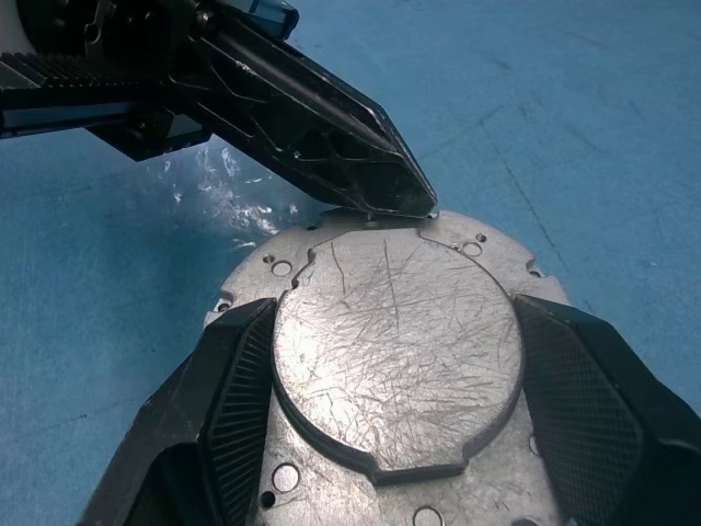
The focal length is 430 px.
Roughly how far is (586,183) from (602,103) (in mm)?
62

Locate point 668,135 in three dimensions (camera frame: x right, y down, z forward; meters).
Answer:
(0.156, -0.063, 0.207)

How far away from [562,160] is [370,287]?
0.480ft

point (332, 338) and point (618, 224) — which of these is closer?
point (332, 338)

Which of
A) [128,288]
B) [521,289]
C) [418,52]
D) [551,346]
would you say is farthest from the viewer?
[418,52]

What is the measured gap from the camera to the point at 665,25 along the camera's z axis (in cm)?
25.5

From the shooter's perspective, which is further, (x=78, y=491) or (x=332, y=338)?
(x=78, y=491)

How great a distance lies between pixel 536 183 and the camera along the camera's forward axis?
0.625 ft

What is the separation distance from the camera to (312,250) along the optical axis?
0.356 feet

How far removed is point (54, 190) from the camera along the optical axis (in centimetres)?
18.5

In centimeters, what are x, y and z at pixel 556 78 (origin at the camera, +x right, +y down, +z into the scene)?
(11.4, -10.0, 23.1)

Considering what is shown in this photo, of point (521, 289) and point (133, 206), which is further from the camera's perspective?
point (133, 206)

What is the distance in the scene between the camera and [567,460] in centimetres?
7.5

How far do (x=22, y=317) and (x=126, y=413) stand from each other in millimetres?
57

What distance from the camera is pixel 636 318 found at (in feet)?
0.49

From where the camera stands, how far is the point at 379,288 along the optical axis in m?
0.10

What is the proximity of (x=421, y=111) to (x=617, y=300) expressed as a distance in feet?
0.41

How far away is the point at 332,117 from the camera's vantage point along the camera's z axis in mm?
104

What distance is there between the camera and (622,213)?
180 mm

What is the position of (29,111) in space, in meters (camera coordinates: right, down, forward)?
(-0.060, -0.029, 0.081)

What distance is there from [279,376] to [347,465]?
22 mm

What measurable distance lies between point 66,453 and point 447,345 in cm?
11.3

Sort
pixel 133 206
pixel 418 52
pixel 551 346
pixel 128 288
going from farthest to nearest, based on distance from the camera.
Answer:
pixel 418 52 → pixel 133 206 → pixel 128 288 → pixel 551 346
